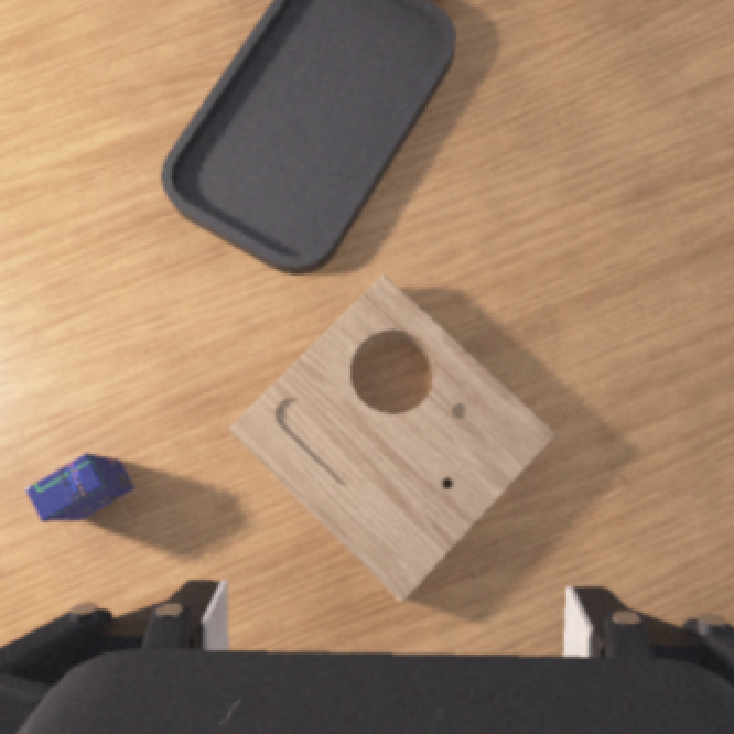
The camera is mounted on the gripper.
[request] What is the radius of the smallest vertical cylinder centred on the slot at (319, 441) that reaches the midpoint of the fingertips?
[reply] About 7.2 centimeters.
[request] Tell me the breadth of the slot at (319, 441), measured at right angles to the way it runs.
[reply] About 1.9 centimeters.
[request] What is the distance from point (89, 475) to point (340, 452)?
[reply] About 13.5 centimeters.
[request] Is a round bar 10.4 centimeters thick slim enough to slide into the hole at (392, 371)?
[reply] Nope.
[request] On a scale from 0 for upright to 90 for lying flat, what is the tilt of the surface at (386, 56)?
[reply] About 90 deg.
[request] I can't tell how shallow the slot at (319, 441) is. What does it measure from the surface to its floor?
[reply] About 0.3 centimeters.
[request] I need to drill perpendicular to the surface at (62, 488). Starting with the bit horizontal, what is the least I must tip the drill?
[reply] About 90 deg.
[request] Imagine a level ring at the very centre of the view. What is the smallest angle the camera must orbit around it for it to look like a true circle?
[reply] About 10 deg.
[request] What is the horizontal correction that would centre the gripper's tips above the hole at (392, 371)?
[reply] About 10.0 centimeters.
